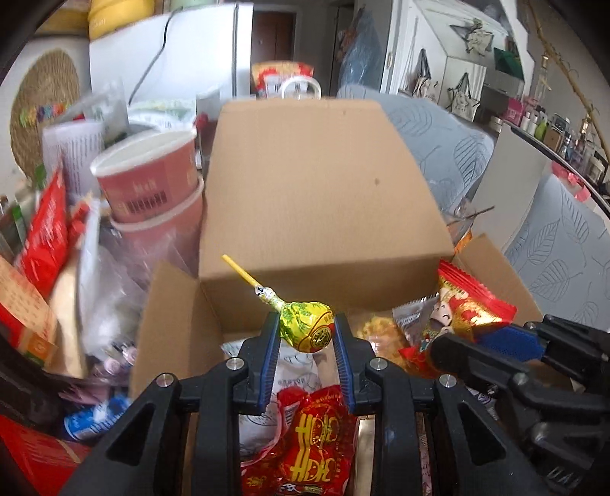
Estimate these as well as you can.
| the open cardboard box at <324, 191> to the lollipop at <305, 324> straight line (meters) | 0.13 |
| camera proximity the surface at <390, 391> vs the lollipop at <305, 324> | surface at <390, 391> |
| the surface at <178, 321>–the surface at <262, 154> distance (meters) | 0.17 |
| the open cardboard box at <324, 191> distance from lens (meters) | 0.20 |
